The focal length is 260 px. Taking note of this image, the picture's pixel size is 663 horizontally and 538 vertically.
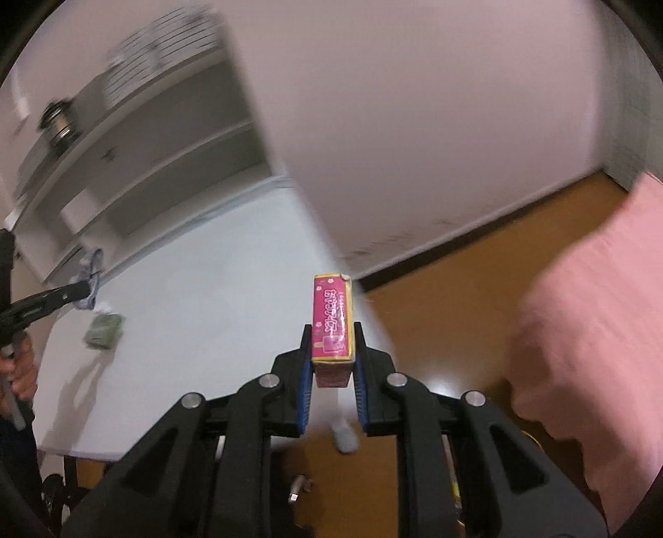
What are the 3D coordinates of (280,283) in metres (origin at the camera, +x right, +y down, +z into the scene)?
(-0.050, 0.011, 0.242)

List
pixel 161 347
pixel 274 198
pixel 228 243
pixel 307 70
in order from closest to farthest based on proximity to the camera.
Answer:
1. pixel 161 347
2. pixel 228 243
3. pixel 274 198
4. pixel 307 70

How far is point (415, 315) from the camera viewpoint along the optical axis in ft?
2.99

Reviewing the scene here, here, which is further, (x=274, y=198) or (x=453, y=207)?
(x=453, y=207)

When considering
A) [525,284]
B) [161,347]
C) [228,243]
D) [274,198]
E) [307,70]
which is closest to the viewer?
[161,347]

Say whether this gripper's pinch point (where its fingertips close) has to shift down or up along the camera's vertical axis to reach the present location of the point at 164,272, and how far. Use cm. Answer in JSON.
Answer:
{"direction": "up", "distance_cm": 3.6}

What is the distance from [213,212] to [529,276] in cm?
117.5

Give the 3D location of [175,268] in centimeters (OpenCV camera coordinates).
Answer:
(-22.2, -0.4, 31.0)

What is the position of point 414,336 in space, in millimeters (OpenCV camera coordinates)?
(290, 228, 852)

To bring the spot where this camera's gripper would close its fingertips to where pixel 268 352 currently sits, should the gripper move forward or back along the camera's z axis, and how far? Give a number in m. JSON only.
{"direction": "forward", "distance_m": 0.063}

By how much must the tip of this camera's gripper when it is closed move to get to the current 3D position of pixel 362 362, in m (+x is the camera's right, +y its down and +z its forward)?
(0.010, -0.003, -0.038)

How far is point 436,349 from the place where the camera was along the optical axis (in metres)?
0.79

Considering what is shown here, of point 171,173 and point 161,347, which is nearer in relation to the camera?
point 161,347

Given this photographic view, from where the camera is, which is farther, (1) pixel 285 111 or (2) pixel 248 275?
(1) pixel 285 111

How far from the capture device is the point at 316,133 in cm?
59.8

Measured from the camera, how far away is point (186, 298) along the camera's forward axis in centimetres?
25.9

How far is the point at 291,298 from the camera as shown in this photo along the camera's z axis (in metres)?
0.23

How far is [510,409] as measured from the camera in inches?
22.12

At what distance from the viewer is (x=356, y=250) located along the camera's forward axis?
905 millimetres

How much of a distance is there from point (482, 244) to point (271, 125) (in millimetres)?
1042

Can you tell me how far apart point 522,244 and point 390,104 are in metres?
0.94

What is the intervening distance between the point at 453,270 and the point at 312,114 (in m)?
0.83

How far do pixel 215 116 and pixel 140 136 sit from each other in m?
0.19

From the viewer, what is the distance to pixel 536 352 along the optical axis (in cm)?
38.4

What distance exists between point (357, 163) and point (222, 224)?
0.48m

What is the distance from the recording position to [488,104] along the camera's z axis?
2.167 feet

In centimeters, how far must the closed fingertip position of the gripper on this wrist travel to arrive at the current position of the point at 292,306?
9.6
